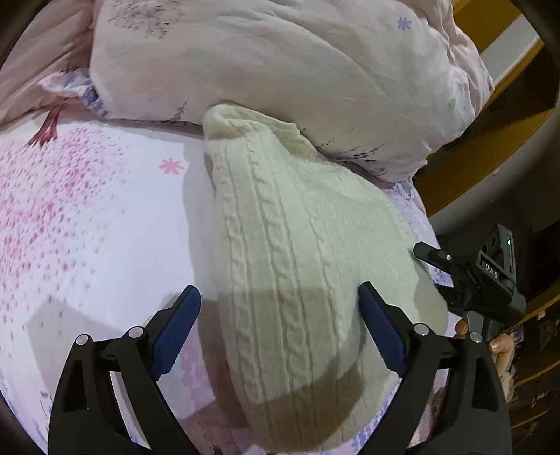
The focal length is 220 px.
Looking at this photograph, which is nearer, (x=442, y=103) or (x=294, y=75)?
(x=294, y=75)

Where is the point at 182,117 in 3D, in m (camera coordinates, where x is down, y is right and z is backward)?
(-0.098, -0.086, -0.160)

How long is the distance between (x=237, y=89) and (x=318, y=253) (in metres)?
0.138

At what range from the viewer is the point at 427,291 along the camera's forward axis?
0.185 m

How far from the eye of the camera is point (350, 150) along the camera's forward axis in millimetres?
242

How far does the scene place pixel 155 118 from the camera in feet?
0.502

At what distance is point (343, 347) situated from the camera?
0.281 feet

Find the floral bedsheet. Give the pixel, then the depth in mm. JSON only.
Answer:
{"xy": [98, 224], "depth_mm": 100}

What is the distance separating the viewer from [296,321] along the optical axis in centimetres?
8.8

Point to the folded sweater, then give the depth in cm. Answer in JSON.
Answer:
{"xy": [301, 252], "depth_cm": 9.9}

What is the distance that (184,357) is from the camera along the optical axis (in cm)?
9.4

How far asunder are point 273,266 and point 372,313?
5.3cm

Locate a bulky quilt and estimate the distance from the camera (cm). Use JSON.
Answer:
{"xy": [280, 70], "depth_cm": 13.2}

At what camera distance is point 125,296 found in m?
0.092

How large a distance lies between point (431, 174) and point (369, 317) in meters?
1.667

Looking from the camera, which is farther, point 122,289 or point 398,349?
point 122,289

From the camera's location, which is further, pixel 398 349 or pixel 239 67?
pixel 239 67

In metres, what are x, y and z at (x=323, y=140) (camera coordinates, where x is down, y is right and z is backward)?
(-0.095, 0.048, -0.220)

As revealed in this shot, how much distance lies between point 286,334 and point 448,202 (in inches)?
64.04

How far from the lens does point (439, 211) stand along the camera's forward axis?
1.276m
